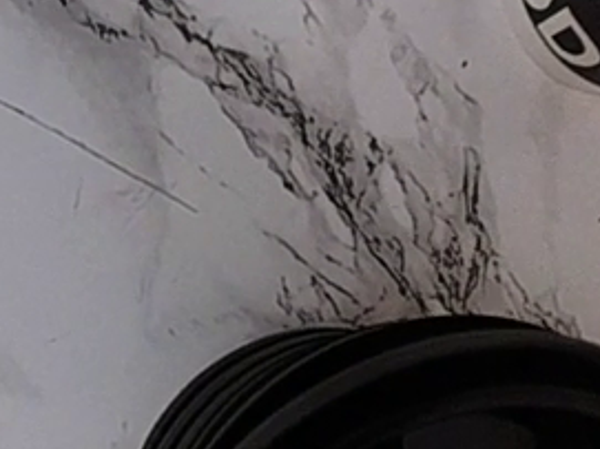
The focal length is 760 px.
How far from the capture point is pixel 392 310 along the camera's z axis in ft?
0.663

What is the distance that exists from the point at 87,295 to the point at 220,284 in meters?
0.033

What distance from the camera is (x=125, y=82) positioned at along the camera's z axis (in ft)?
0.618

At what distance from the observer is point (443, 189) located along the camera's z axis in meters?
0.209

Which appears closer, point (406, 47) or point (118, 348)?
point (118, 348)

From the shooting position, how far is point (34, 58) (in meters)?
0.183

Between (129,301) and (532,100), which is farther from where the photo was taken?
(532,100)

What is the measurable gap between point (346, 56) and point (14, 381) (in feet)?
0.399

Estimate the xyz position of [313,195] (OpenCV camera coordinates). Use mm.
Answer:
(3, -7, 199)

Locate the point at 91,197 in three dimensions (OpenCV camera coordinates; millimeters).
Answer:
(-51, -7, 184)

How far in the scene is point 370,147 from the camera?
0.671 feet

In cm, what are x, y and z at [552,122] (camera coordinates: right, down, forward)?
(7.7, -3.0, 22.1)

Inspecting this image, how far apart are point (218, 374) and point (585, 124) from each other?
0.134 metres

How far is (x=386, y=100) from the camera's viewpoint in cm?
20.7

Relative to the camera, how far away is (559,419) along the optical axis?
98 millimetres

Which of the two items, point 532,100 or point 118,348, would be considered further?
point 532,100

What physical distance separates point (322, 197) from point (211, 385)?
0.187ft

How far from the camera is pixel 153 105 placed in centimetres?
19.0

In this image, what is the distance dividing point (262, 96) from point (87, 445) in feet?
0.327

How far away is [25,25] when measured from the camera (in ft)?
0.599

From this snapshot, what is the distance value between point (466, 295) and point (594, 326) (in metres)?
0.046
